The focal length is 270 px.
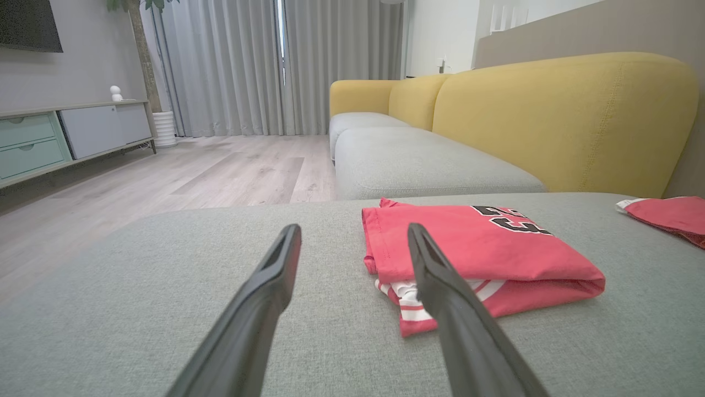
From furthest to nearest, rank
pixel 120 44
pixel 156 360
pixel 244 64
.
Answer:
pixel 244 64 > pixel 120 44 > pixel 156 360

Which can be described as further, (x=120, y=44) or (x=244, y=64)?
(x=244, y=64)

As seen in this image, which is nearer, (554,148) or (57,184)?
(554,148)

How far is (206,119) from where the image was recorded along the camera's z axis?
3.48 m

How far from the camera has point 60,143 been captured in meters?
1.58

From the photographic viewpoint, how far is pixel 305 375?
0.19 metres

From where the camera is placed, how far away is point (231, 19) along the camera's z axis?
3104 millimetres

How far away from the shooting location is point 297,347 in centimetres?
20.5

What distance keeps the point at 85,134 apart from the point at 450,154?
7.650 feet

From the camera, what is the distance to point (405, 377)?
0.609ft

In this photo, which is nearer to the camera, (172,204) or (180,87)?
(172,204)

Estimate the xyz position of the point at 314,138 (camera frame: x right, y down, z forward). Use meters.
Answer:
(-0.463, -0.899, 3.366)

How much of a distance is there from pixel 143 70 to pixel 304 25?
1822 millimetres

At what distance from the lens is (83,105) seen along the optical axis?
173.4 cm

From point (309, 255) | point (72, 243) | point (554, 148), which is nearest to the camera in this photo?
point (309, 255)

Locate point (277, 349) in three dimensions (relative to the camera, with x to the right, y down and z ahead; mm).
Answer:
(-57, 107, 203)

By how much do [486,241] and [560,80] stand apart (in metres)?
0.77

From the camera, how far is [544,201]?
0.47 meters

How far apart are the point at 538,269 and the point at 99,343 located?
1.228ft

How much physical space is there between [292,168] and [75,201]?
129.9 centimetres

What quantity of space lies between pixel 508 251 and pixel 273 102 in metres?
3.74

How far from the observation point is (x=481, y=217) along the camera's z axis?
0.31 metres

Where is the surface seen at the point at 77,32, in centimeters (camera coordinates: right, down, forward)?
(-223.5, -144.7, 203.7)
